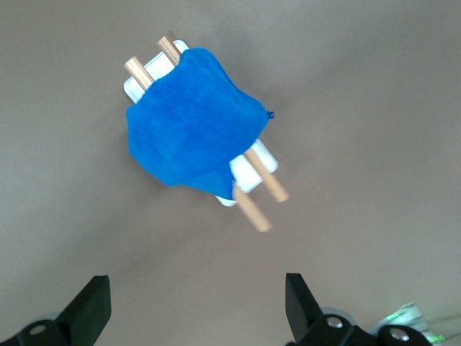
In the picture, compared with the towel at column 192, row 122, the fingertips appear lower.
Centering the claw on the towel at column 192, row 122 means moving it 0.014 m left and 0.095 m up.
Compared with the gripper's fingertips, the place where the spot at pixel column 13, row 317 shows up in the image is lower.
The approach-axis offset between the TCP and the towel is 0.132 m.
